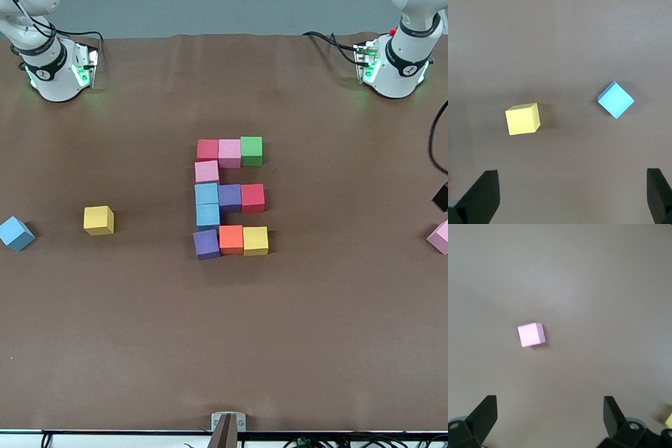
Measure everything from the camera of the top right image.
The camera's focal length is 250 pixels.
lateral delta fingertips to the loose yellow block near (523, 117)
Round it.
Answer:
My estimate is 14 cm to the left.
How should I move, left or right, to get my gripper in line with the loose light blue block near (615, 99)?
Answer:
right
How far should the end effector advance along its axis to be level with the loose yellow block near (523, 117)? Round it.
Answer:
42 cm more.
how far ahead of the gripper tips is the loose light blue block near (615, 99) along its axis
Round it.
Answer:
I'd say 41 cm.
